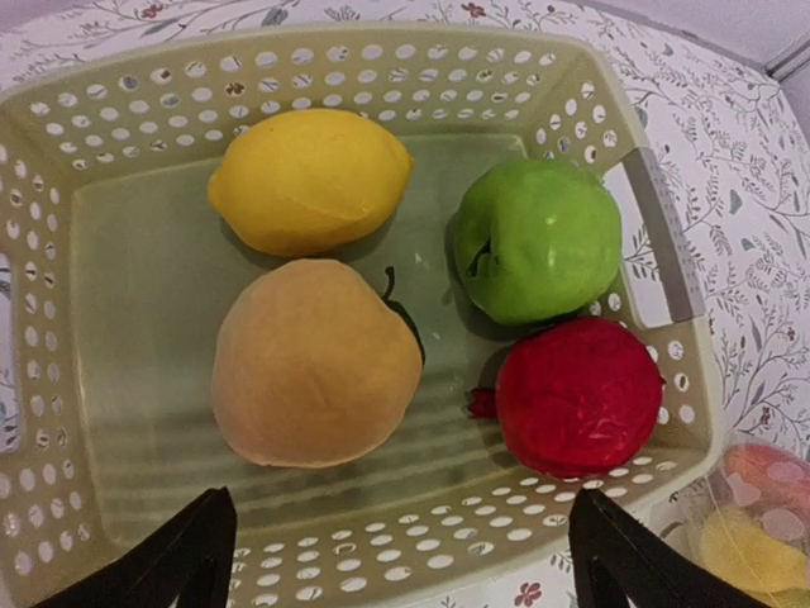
Which gripper-frame move puts the fingers right at the toy fruit near (313,177) in centimetres? No need to be exact.
Answer:
Left 3 centimeters, then up 6 centimeters, then forward 10 centimeters
How far in the gripper's pointing direction does the basket near (128,269) lie beyond the fingertips in centimetres? No need to be exact.
Answer:
11 centimeters
To point the jaws dead-on at the basket near (128,269), how much should they move horizontally and vertically in the gripper's frame in centimetres? No need to be exact.
Answer:
Left 14 centimeters, then up 2 centimeters
how much do we shift the wrist sideways to center the fingers on the red fruit near (577,392)
(in centimetres) No need to be exact.
Answer:
Right 7 centimeters
